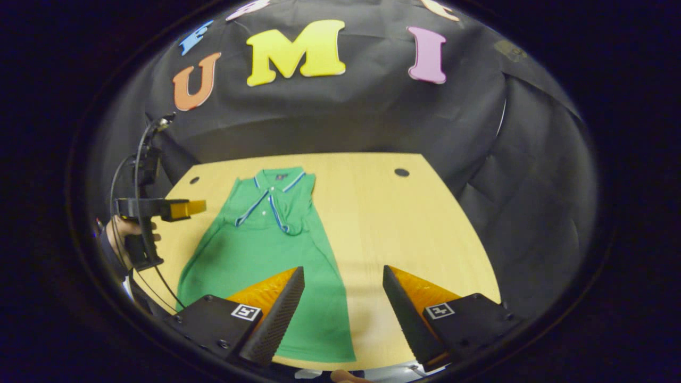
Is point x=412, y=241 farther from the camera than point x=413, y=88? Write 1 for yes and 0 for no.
0
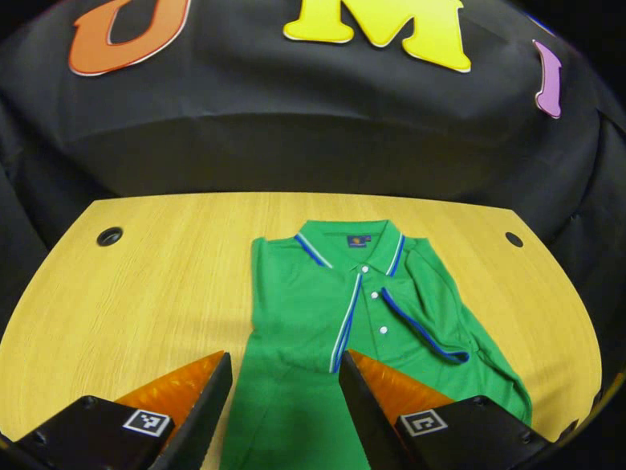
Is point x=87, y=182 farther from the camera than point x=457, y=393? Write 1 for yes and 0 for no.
1
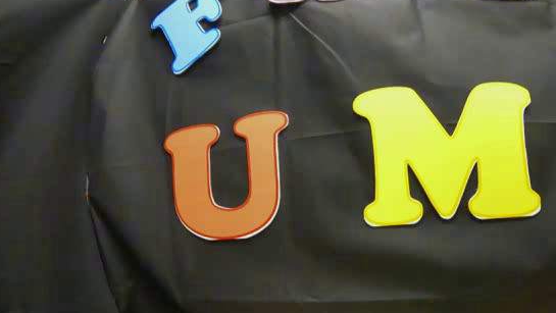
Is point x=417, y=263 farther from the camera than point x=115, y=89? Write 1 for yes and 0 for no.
0
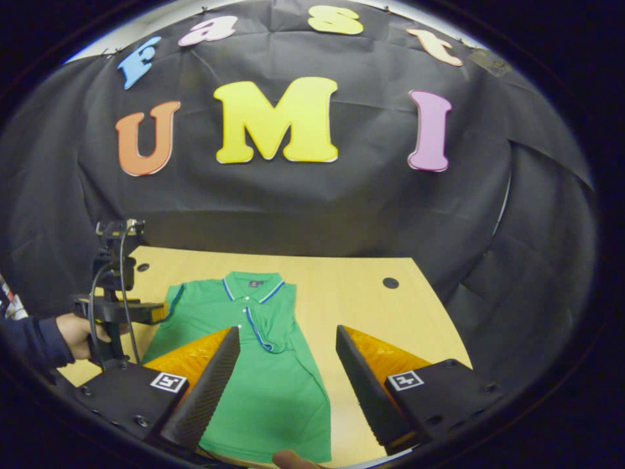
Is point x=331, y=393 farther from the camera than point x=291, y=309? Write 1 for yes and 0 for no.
0
